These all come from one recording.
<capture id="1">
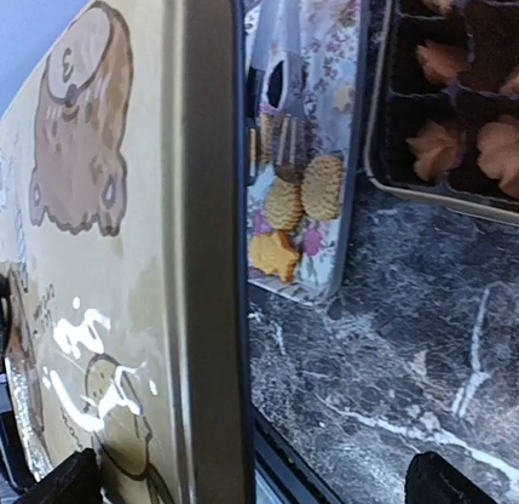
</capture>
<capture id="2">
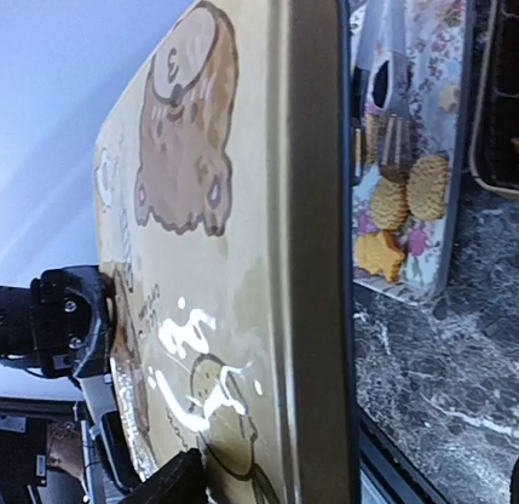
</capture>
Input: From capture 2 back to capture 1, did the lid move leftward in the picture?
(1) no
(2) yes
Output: (2) yes
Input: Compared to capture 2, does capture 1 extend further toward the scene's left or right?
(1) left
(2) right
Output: (2) right
